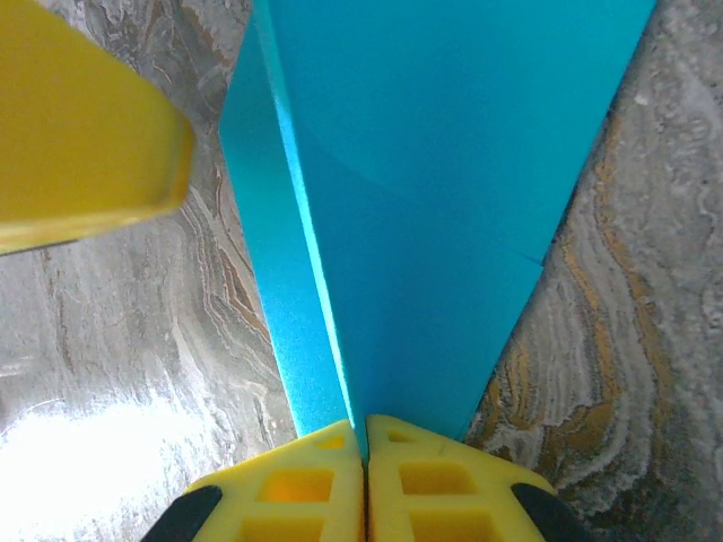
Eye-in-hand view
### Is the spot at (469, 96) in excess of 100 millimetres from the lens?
no

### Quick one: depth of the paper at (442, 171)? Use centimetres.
8 centimetres

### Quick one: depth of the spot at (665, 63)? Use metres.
0.07 metres

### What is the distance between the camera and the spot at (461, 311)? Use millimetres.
80 millimetres

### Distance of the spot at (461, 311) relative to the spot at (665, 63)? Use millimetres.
50 millimetres

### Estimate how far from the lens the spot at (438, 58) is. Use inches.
3 inches

